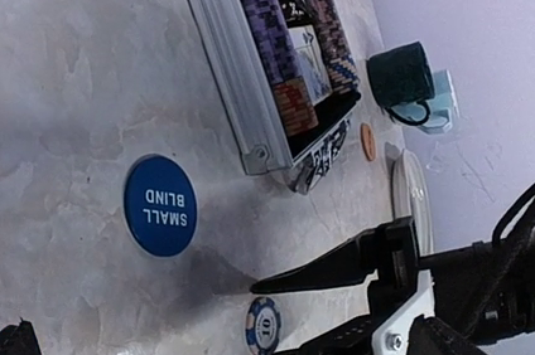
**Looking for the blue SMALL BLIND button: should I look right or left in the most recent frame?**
Left.

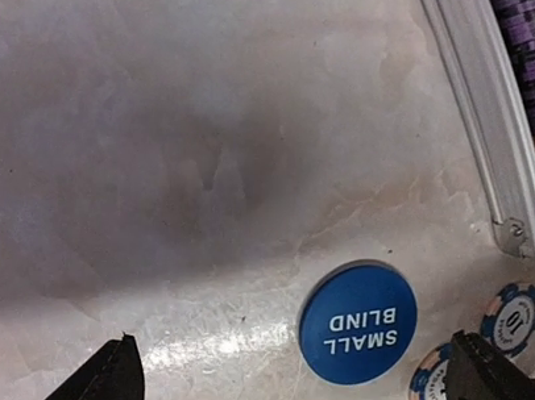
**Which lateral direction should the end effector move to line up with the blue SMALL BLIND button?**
Right.

